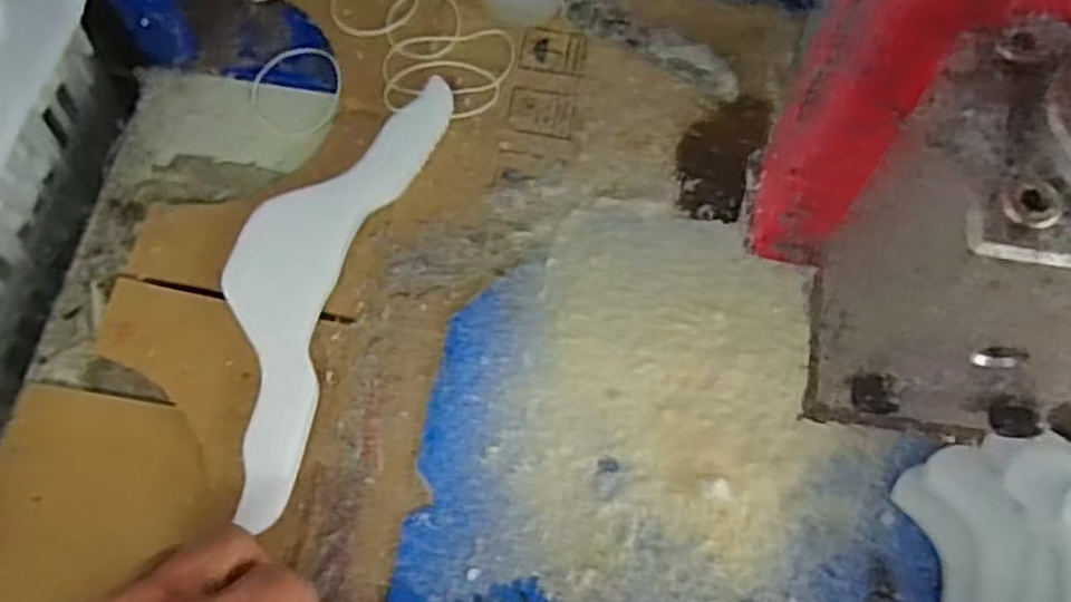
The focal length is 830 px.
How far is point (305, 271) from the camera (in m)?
0.420
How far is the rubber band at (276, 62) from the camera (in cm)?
49.3
